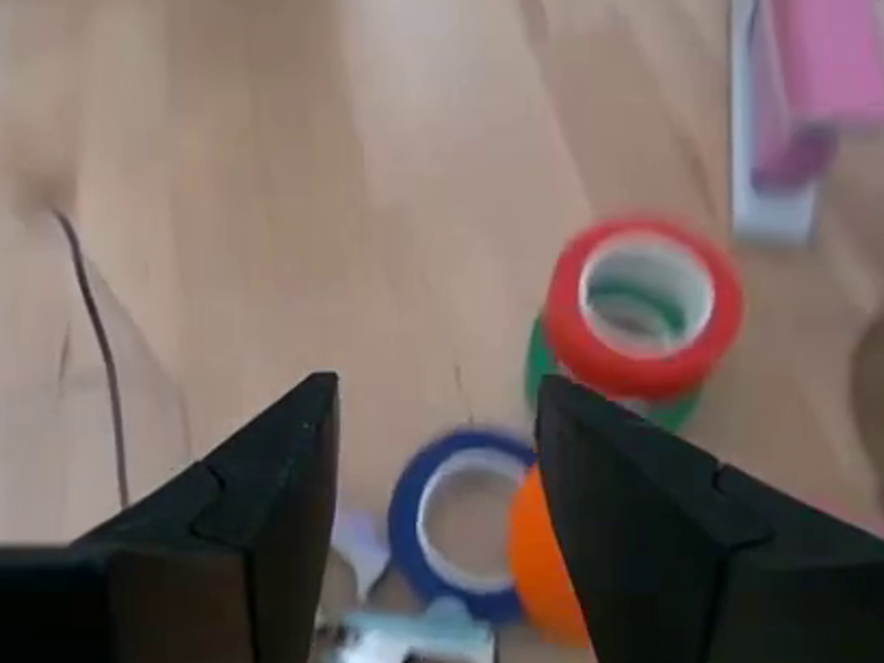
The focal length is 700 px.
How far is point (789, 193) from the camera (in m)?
0.283
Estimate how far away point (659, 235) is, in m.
0.240
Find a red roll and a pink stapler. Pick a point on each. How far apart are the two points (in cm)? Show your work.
Red roll: pixel (638, 252), depth ~ 23.9 cm
Pink stapler: pixel (811, 74), depth ~ 23.8 cm
Offset in the image plane ~ 8.5 cm
Depth offset = 23.9 - 23.8 = 0.1 cm
Straight-line distance = sqrt(offset in the image plane**2 + depth offset**2) = sqrt(8.5**2 + 0.1**2) = 8.5 cm
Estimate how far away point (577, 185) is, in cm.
31.1
